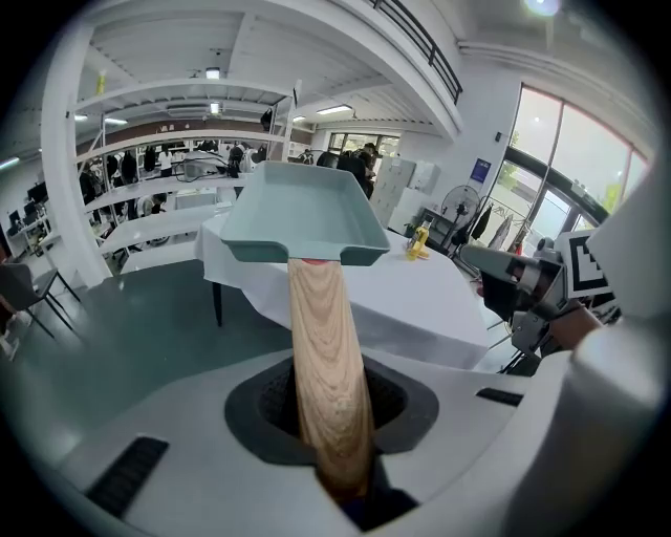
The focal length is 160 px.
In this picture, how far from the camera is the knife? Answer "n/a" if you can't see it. n/a
